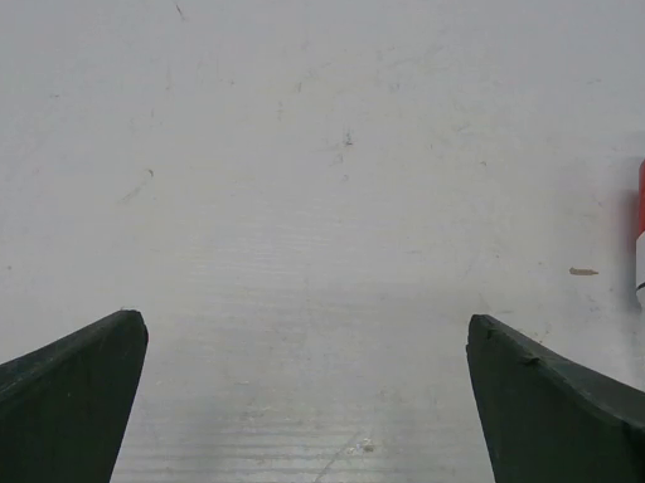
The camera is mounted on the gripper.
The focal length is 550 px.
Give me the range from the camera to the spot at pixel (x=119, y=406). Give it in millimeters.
131 millimeters
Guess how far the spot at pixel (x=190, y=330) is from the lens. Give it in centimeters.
22.1 centimeters
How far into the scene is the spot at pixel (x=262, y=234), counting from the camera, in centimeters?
24.7 centimeters
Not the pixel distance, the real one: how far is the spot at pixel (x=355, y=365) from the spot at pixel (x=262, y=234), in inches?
2.9 inches
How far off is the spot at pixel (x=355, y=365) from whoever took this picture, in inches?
8.5 inches
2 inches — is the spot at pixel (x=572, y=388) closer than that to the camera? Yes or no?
no
